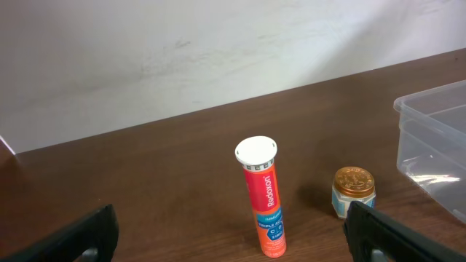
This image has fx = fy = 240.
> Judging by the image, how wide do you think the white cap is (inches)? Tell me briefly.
1.3 in
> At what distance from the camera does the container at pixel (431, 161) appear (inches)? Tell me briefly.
10.0 in or so.
